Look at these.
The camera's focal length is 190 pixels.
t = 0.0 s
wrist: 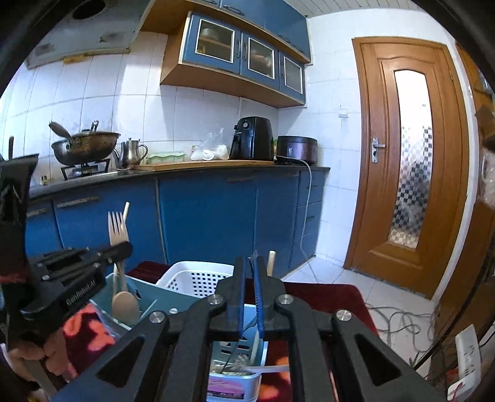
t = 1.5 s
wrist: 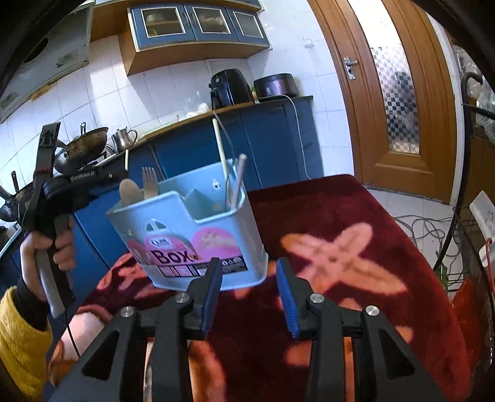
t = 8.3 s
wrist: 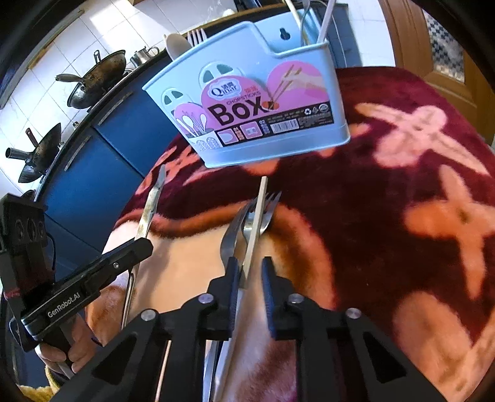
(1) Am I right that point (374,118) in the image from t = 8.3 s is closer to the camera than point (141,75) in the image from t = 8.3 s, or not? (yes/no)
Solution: yes
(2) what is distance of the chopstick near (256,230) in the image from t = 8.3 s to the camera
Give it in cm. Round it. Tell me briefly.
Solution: About 13 cm from the camera.
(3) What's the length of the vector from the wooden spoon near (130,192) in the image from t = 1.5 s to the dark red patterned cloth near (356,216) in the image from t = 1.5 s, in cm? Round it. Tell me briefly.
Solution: Just about 32 cm.
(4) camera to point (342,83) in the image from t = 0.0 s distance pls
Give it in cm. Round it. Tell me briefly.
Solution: Depth: 108 cm.
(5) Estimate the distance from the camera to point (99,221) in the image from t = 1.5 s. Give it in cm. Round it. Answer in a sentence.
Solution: I'd say 52 cm.
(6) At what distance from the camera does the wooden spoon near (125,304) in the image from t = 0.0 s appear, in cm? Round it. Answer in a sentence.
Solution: I'd say 12 cm.
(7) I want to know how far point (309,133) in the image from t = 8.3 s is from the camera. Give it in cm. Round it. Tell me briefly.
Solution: Close to 16 cm.
